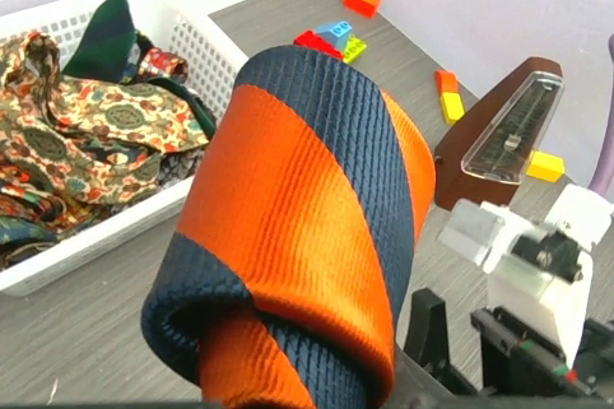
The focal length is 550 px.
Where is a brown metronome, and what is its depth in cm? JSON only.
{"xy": [484, 148], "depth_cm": 63.3}
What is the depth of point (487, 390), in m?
0.298
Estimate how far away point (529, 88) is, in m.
0.570
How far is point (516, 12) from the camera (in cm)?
75.7
